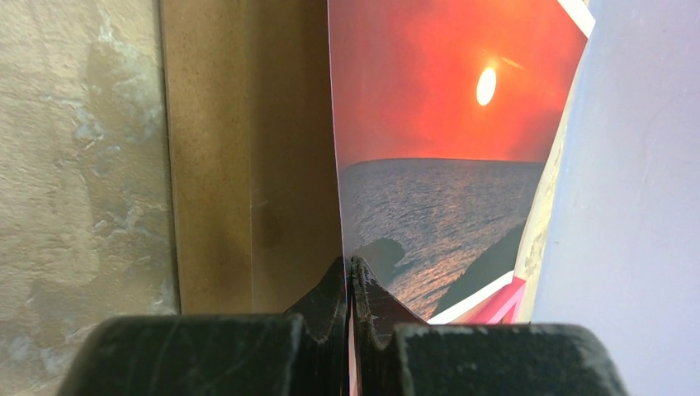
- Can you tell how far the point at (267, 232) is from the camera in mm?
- Its depth is about 147mm.
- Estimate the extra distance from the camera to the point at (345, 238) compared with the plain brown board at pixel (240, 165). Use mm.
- Approximately 53mm.
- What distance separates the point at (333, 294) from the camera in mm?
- 98mm or so.
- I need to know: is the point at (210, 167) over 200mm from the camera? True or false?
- false
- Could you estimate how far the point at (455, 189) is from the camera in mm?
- Its depth is about 265mm.
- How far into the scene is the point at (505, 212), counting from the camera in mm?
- I'd say 364mm.
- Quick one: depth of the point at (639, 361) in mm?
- Roughly 567mm from the viewpoint.
